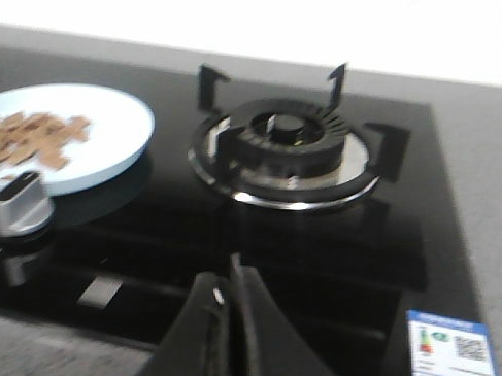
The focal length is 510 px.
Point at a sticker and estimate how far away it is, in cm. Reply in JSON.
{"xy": [454, 359], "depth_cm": 29.3}
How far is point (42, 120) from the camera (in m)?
0.491
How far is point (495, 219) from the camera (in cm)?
42.2
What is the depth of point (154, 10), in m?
0.726
